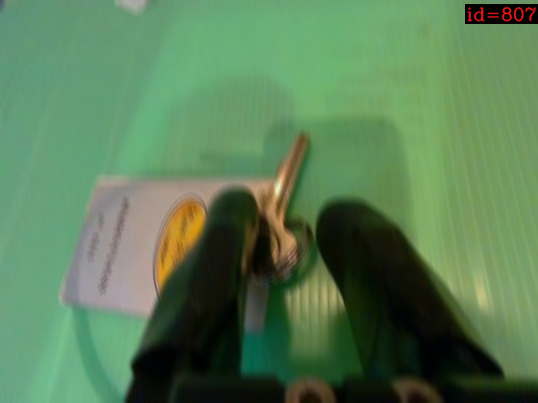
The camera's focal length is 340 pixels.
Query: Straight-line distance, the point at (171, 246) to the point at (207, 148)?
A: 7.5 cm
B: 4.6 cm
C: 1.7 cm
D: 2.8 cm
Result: B
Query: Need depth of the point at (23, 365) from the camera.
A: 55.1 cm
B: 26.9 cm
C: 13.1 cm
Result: C
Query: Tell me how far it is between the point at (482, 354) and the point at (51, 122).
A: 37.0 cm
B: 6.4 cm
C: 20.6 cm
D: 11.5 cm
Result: C
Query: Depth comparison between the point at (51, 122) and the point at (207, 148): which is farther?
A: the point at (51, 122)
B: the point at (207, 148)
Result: A
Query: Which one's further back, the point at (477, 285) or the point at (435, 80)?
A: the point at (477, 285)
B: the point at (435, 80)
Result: B
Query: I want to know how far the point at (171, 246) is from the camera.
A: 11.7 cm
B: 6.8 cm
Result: A
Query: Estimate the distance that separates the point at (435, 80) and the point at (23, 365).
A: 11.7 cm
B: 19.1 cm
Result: B
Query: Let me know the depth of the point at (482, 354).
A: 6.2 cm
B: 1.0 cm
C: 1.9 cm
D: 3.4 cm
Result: A
